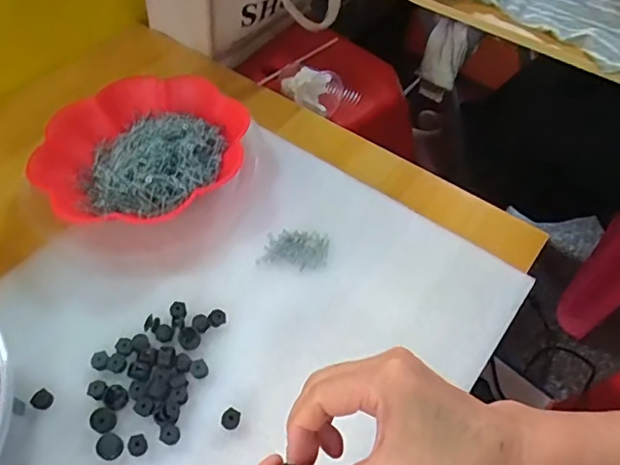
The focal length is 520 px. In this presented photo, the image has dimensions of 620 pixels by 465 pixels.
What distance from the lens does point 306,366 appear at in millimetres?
423

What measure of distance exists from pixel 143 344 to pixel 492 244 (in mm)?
354

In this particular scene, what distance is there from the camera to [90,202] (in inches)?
19.76

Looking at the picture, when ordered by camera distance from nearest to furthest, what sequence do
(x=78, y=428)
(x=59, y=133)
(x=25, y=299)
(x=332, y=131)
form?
(x=78, y=428), (x=25, y=299), (x=59, y=133), (x=332, y=131)

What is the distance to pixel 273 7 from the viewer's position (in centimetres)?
68.6

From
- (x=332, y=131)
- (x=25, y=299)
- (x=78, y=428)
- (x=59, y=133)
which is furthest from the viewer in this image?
(x=332, y=131)

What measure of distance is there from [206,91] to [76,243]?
0.687 ft

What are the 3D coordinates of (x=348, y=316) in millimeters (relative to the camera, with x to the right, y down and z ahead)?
(34, 73, 448)

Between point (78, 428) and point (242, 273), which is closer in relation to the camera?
point (78, 428)

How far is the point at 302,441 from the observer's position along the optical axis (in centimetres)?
29.0

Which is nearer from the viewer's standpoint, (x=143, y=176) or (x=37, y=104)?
(x=143, y=176)

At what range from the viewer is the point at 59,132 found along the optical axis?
527 millimetres

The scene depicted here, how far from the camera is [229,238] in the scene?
1.637ft

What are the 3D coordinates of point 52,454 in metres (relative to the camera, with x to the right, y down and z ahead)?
(-0.190, 0.163, 0.379)

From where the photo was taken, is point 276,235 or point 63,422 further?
point 276,235

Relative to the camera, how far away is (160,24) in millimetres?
705

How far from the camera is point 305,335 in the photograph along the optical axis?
0.441 metres

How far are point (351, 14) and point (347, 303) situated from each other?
0.872 metres

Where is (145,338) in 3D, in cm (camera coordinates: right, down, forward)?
(-13.8, 8.9, 43.3)

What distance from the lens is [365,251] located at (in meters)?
0.483

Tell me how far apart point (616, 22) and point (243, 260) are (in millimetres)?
509

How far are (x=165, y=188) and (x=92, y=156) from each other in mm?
112

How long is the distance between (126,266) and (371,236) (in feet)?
0.758
